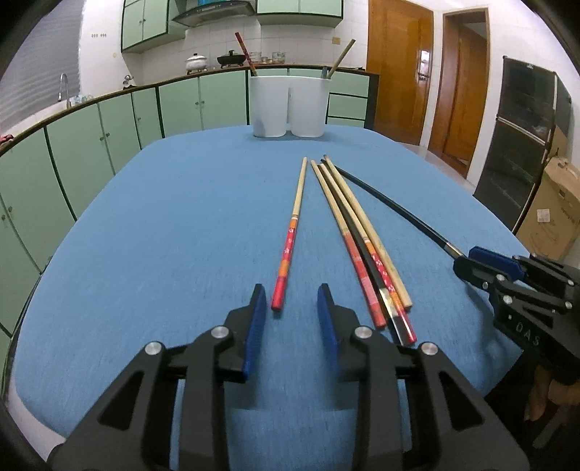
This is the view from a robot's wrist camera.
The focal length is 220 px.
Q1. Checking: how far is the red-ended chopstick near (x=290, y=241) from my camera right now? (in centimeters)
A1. I'd say 16.4 cm.

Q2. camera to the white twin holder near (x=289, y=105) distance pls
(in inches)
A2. That's 14.4 in.

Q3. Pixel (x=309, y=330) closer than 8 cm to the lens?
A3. No

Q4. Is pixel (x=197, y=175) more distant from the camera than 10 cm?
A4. Yes

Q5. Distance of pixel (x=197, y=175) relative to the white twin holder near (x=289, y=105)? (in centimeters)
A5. roughly 22.9 cm

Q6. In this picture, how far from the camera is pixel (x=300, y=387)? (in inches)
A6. The depth is 3.5 in.

